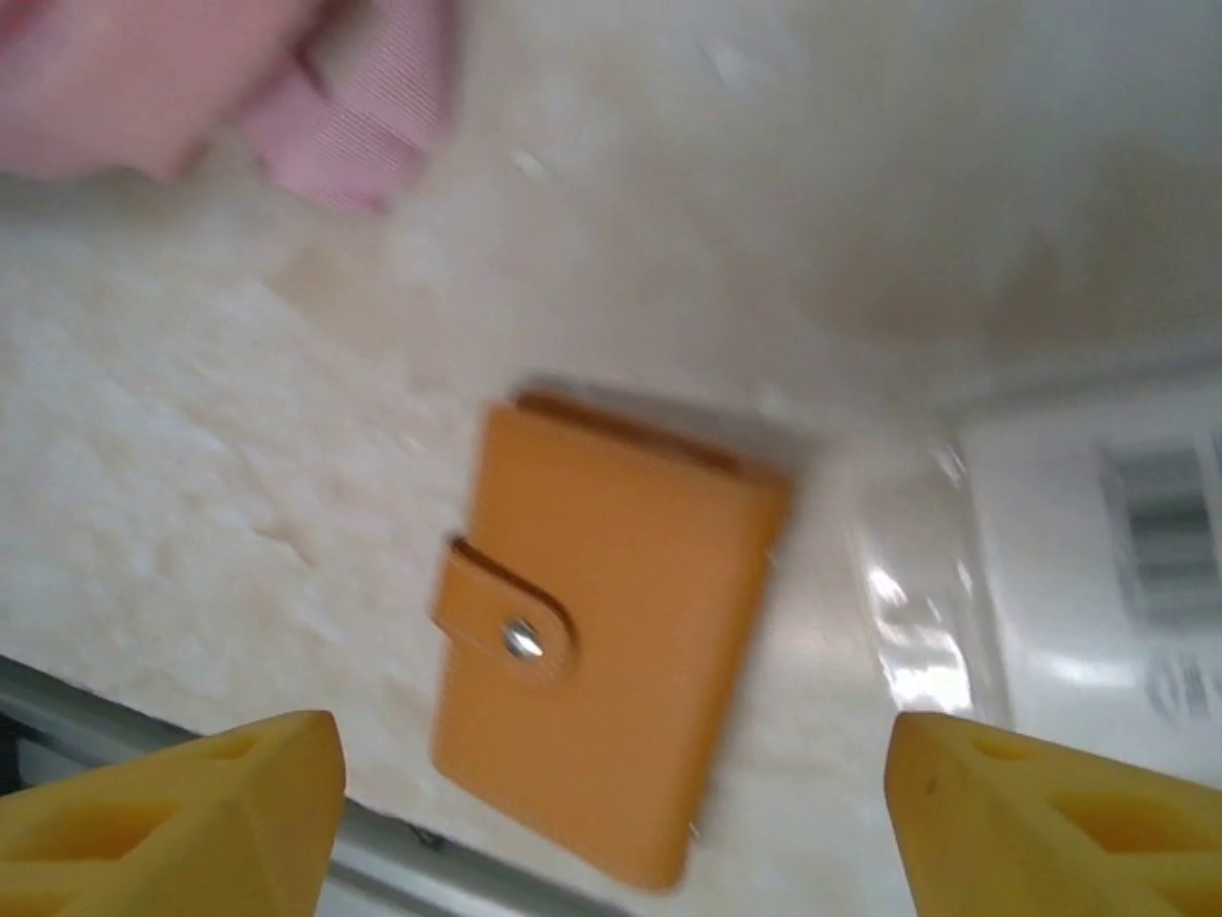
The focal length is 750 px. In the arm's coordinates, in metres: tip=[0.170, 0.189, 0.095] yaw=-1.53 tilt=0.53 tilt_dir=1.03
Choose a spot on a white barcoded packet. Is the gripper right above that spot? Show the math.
White barcoded packet: at (1129, 554)
Spot straight below the gripper: (764, 583)
Error right in the image ≈ 0.065 m
Error up in the image ≈ 0.012 m
Image right, in the arm's axes = (cos(yaw), sin(yaw)) = (cos(-1.53), sin(-1.53)) = (0.041, -0.999)
Image up, in the arm's axes = (-sin(yaw), cos(yaw)) = (0.999, 0.041)
Move = error right · image right + error up · image up = 0.065 · (0.041, -0.999) + 0.012 · (0.999, 0.041) = (0.015, -0.064) m
Goal = tip + move = (0.170, 0.189) + (0.015, -0.064) = (0.185, 0.125) m
Length of the move = √(0.015² + (-0.064)²) = 0.066 m
Lined up (within 0.02 m)? 0.066 ≥ 0.02, so no
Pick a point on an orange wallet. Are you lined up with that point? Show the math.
Orange wallet: at (602, 629)
Spot straight below the gripper: (764, 583)
Error right in the image ≈ -0.037 m
Error up in the image ≈ -0.016 m
Image right, in the arm's axes = (cos(yaw), sin(yaw)) = (cos(-1.53), sin(-1.53)) = (0.041, -0.999)
Image up, in the arm's axes = (-sin(yaw), cos(yaw)) = (0.999, 0.041)
Move = error right · image right + error up · image up = -0.037 · (0.041, -0.999) + (-0.016) · (0.999, 0.041) = (-0.018, 0.036) m
Goal = tip + move = (0.170, 0.189) + (-0.018, 0.036) = (0.152, 0.225) m
Length of the move = √((-0.018)² + 0.036²) = 0.040 m
Lined up (within 0.02 m)? 0.040 ≥ 0.02, so no
